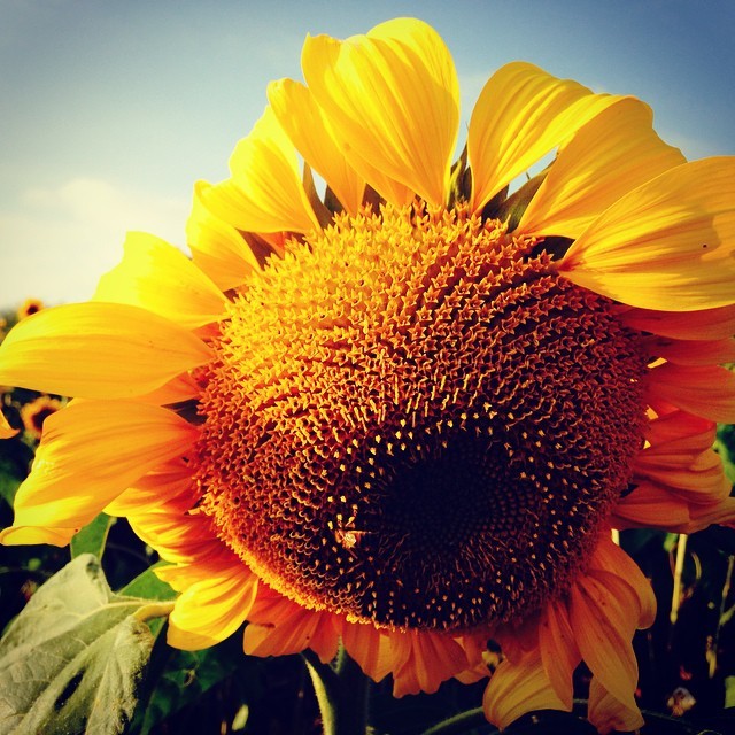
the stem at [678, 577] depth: 5 ft.
